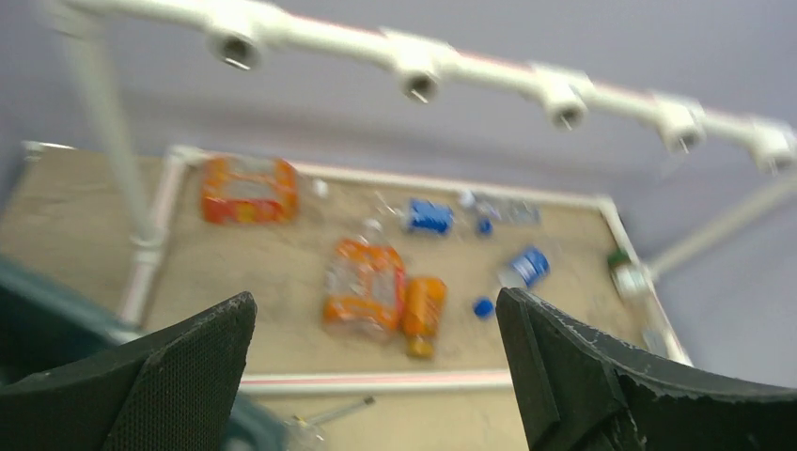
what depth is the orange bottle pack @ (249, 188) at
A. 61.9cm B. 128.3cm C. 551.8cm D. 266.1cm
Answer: A
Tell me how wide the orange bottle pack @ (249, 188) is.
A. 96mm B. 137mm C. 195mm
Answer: B
